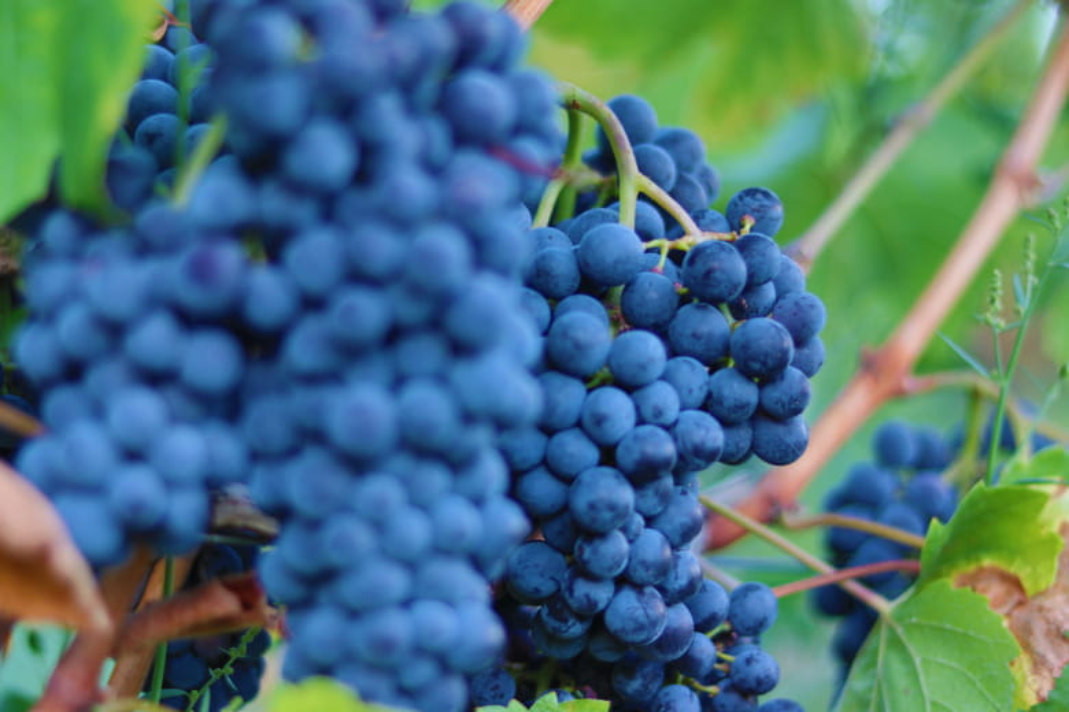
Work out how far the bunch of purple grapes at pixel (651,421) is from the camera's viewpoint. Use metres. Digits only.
0.391
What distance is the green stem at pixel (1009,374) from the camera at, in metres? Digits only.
0.492
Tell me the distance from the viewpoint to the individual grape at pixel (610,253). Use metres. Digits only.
0.396
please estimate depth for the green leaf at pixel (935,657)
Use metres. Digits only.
0.480
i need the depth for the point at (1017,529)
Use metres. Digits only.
0.485
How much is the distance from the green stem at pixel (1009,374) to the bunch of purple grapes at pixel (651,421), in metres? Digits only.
0.147
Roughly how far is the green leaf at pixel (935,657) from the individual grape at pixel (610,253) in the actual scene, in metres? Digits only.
0.164
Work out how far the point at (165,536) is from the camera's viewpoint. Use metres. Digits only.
0.334
